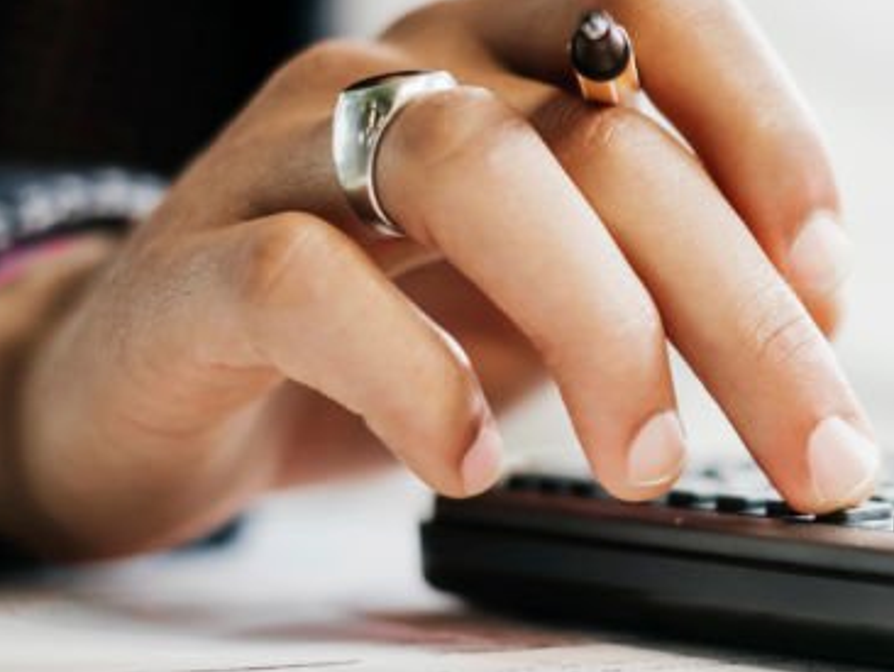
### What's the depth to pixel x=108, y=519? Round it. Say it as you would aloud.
Forty-four centimetres

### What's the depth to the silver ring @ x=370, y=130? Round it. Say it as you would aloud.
Forty centimetres

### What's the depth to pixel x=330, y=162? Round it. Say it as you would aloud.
Forty-one centimetres

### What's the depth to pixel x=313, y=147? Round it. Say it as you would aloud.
Forty-one centimetres

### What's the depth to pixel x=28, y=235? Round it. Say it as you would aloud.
Forty-eight centimetres

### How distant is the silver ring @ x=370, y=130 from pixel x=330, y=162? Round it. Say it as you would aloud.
One centimetre

